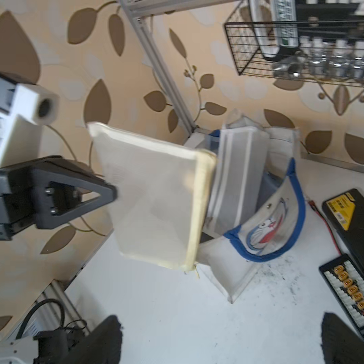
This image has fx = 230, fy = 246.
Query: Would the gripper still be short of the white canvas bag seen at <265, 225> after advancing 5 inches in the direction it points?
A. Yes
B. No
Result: A
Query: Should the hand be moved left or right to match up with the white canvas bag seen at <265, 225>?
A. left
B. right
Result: B
